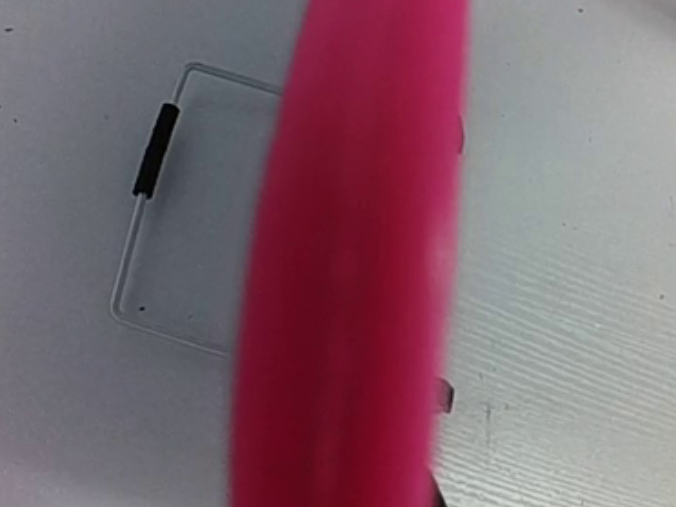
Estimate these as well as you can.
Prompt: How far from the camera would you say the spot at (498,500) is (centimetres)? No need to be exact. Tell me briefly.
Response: Looking through the camera, the spot at (498,500) is about 29cm away.

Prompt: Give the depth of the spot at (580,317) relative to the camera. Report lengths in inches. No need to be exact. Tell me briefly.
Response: The spot at (580,317) lies at roughly 13in from the camera.

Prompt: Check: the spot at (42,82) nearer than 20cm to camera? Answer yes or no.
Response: no

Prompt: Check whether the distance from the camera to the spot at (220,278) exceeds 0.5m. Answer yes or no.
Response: no

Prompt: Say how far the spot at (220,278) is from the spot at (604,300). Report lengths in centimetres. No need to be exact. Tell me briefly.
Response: A straight line from the spot at (220,278) to the spot at (604,300) would be 22cm long.

